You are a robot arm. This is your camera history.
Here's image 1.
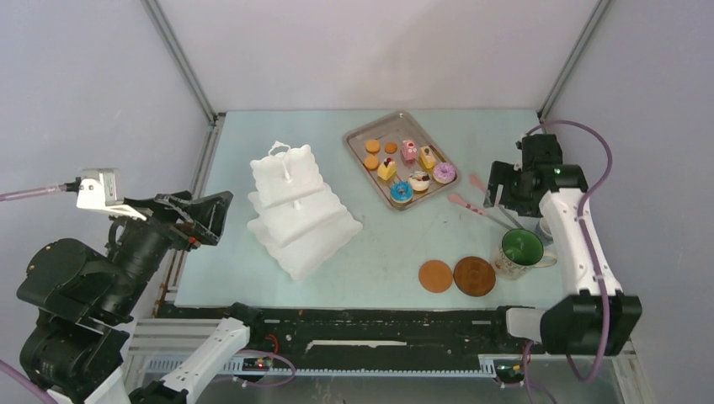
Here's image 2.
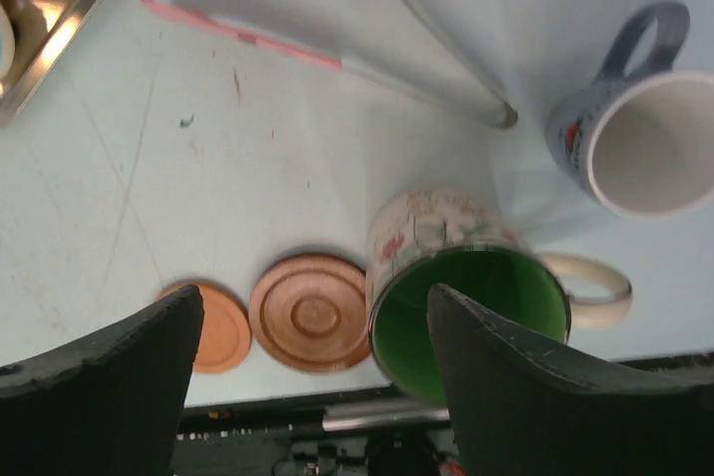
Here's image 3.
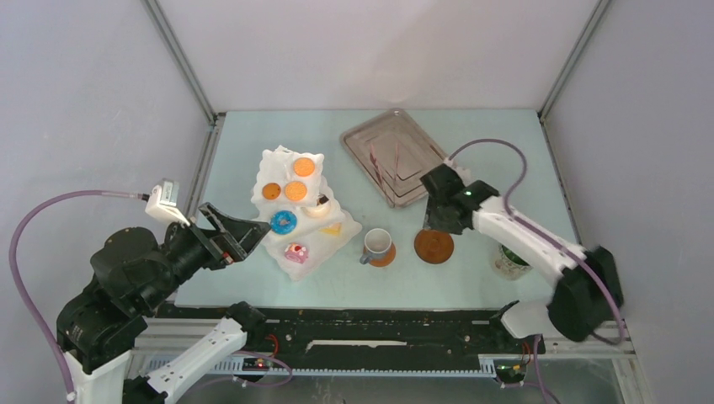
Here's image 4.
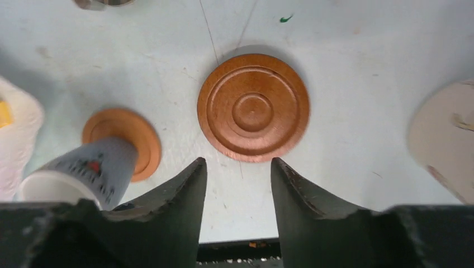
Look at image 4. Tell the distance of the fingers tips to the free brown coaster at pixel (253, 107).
9.9 cm.
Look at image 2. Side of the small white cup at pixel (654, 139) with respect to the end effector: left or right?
Right.
